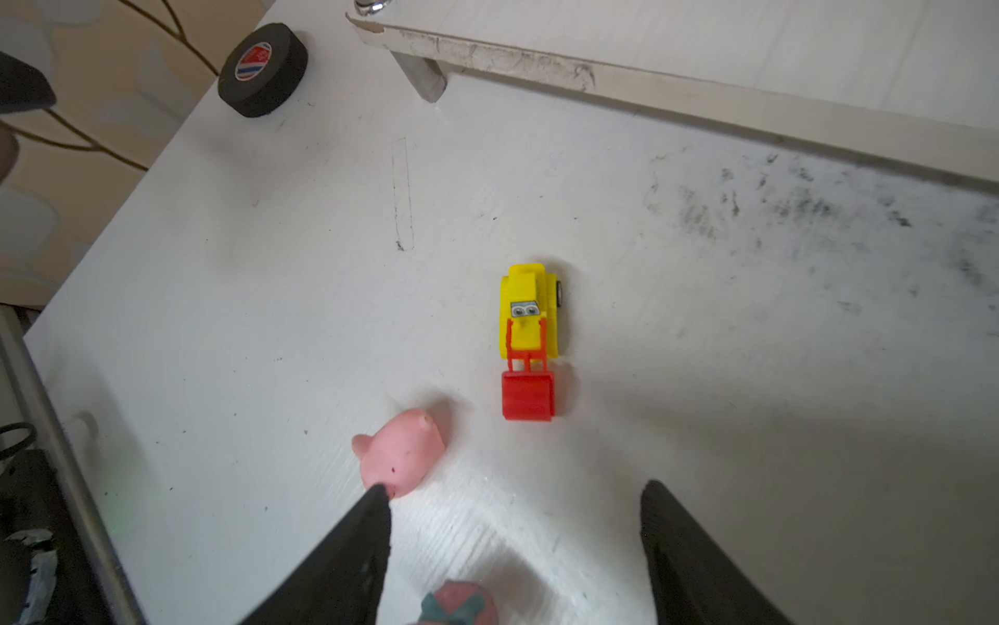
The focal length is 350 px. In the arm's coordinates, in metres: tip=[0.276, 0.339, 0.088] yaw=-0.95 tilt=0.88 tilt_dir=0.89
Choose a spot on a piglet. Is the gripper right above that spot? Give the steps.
Piglet: pixel (397, 454)
Where the gripper would land: (559, 484)
Offset right in the image ≈ -0.074 m
Offset up in the image ≈ 0.011 m
Image right, in the arm's axes = (cos(yaw), sin(yaw)) = (cos(-0.95), sin(-0.95)) = (0.582, -0.813)
Image up, in the arm's axes = (-sin(yaw), cos(yaw)) = (0.813, 0.582)
Move = offset right × image right + offset up × image up = -0.074 × (0.582, -0.813) + 0.011 × (0.813, 0.582) = (-0.034, 0.067) m
Goal = tip + move = (0.276, 0.339) + (-0.034, 0.067) = (0.242, 0.406) m
Length of the move = √((-0.034)² + 0.067²) = 0.075 m
Lined up (within 0.02 m)? 0.075 ≥ 0.02, so no
